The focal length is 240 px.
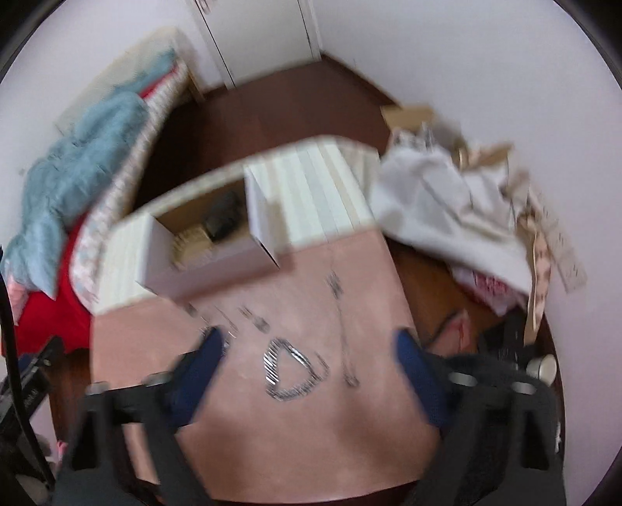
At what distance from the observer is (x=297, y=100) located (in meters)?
1.30

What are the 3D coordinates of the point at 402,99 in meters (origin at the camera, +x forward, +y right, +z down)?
(0.932, 0.474, -0.836)

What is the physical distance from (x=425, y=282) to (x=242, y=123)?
1.37 m

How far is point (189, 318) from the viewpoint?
0.996ft

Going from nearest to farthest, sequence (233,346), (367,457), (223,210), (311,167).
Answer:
1. (367,457)
2. (233,346)
3. (223,210)
4. (311,167)

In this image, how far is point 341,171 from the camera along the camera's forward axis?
0.36 metres

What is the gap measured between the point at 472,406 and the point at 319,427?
0.718ft

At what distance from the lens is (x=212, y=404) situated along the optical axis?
0.813 feet

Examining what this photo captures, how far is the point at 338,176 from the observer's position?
353 mm

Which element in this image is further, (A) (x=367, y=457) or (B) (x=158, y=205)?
(B) (x=158, y=205)

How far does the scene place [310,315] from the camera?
27.4 centimetres

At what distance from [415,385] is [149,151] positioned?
1131mm

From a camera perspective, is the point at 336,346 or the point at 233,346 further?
the point at 233,346

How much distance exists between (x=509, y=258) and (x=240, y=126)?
1.51 metres

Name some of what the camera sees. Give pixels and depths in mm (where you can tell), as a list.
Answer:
- silver chain bracelet (292, 370)
- white cardboard box (217, 268): 273 mm
- wooden bead bracelet (193, 239)
- pink mat (311, 420): 224 mm
- thin necklace (341, 323)

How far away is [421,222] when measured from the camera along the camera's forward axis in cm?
65.7

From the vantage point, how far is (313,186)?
1.160ft

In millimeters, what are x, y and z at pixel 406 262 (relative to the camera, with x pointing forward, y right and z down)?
(724, 312, -7)
